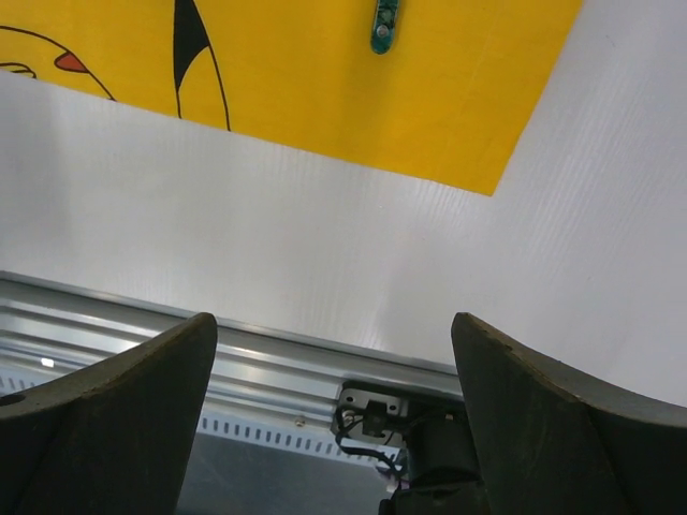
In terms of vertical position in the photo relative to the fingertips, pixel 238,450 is further down.
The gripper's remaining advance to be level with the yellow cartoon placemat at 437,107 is 16 centimeters.
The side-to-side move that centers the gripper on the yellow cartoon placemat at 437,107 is 6 centimeters right.
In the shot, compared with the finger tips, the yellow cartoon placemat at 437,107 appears higher.
